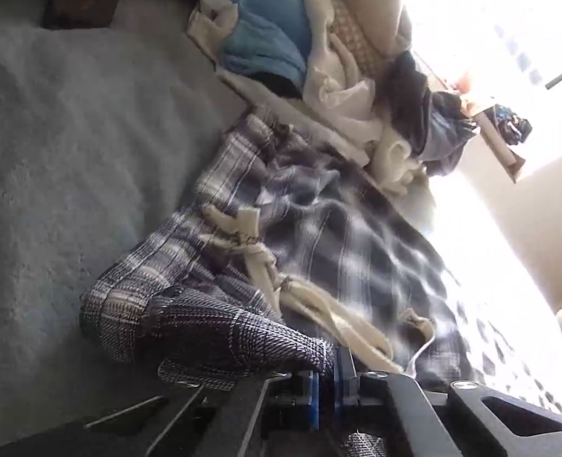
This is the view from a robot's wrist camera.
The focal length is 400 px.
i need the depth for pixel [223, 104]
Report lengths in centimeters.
37.6 centimeters
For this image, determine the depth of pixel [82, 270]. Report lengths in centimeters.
19.1 centimeters
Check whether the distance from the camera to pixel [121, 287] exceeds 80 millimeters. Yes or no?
Yes
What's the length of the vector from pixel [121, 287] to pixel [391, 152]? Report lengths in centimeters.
42.1 centimeters
